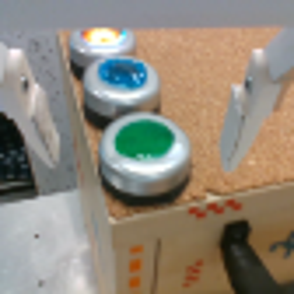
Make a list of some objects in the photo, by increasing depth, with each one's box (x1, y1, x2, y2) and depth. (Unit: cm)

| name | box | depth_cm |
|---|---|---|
| silver button with green top | [98, 112, 192, 196] | 26.2 |
| black handle | [220, 220, 284, 294] | 31.1 |
| silver button with green top | [84, 56, 161, 119] | 31.4 |
| wooden box | [60, 28, 294, 294] | 32.6 |
| black keyboard | [0, 116, 35, 196] | 186.0 |

